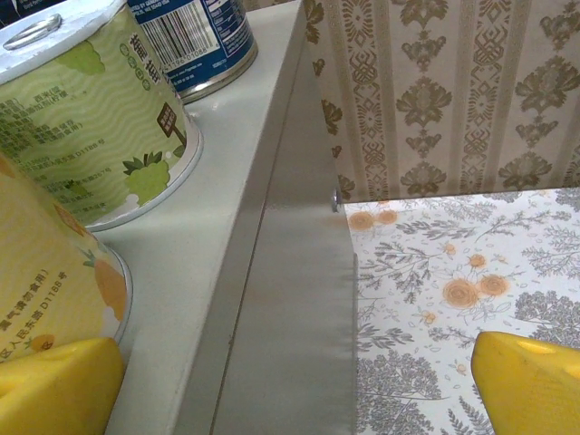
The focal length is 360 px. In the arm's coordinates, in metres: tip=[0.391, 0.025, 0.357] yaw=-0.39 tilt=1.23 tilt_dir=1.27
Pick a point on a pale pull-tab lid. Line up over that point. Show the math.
Pale pull-tab lid: pixel (41, 29)
Where the gripper would land: below the picture
Error right in the picture ≈ -0.078 m
Error up in the picture ≈ 0.102 m
Picture right, in the arm's axes = (cos(yaw), sin(yaw)) = (cos(-0.39), sin(-0.39)) = (0.925, -0.380)
Picture up, in the arm's axes = (-sin(yaw), cos(yaw)) = (0.380, 0.925)
Move = error right × picture right + error up × picture up = -0.078 × (0.925, -0.380) + 0.102 × (0.380, 0.925) = (-0.033, 0.124) m
Target = tip + move = (0.391, 0.025) + (-0.033, 0.124) = (0.358, 0.149) m
Distance to move = √((-0.033)² + 0.124²) = 0.128 m
Lined up before the move (within 0.02 m)? 0.128 ≥ 0.02, so no
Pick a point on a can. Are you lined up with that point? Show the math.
Can: pixel (202, 40)
Where the gripper would land: below the picture
Error right in the picture ≈ -0.036 m
Error up in the picture ≈ 0.148 m
Picture right, in the arm's axes = (cos(yaw), sin(yaw)) = (cos(-0.39), sin(-0.39)) = (0.925, -0.380)
Picture up, in the arm's axes = (-sin(yaw), cos(yaw)) = (0.380, 0.925)
Move = error right × picture right + error up × picture up = -0.036 × (0.925, -0.380) + 0.148 × (0.380, 0.925) = (0.023, 0.151) m
Target = tip + move = (0.391, 0.025) + (0.023, 0.151) = (0.414, 0.176) m
Distance to move = √(0.023² + 0.151²) = 0.153 m
Lined up (within 0.02 m)? 0.153 ≥ 0.02, so no
